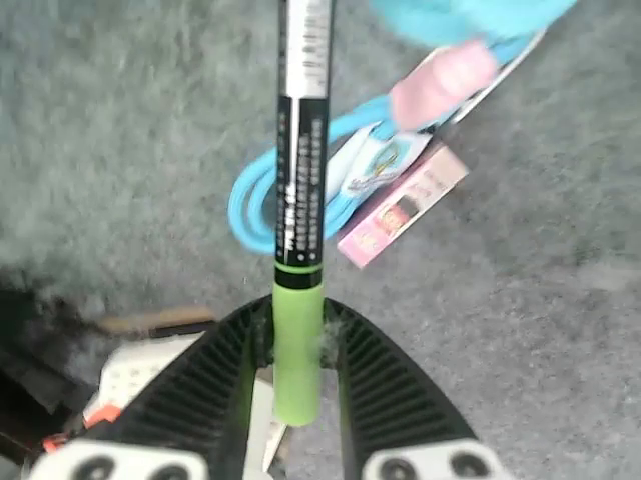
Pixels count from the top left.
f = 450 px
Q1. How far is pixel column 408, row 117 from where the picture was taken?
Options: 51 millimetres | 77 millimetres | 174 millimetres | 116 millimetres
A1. 174 millimetres

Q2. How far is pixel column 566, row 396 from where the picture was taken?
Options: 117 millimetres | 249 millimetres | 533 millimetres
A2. 249 millimetres

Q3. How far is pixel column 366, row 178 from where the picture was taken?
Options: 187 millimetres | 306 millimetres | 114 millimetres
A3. 187 millimetres

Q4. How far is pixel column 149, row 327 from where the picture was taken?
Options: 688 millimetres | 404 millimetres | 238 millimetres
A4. 238 millimetres

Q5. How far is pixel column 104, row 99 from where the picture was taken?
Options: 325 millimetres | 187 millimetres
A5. 187 millimetres

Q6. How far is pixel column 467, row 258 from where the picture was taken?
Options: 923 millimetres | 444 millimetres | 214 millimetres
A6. 214 millimetres

